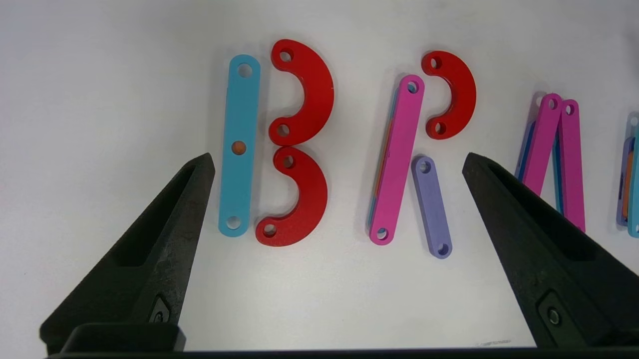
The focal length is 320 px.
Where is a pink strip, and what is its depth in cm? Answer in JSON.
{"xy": [405, 120], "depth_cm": 24.2}
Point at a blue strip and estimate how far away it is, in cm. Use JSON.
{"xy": [242, 90], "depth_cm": 20.9}
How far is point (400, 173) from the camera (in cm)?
24.5
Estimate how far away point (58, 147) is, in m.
0.197
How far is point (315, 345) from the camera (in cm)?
25.1
